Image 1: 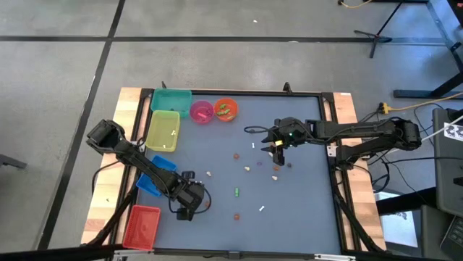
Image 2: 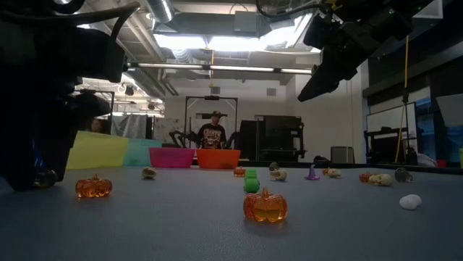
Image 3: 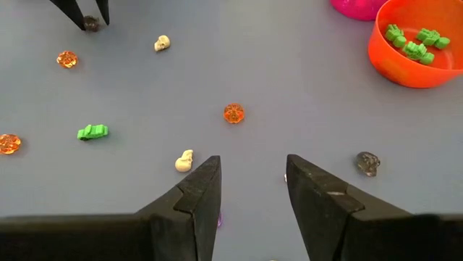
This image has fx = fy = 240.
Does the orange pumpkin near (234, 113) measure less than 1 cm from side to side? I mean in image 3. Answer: no
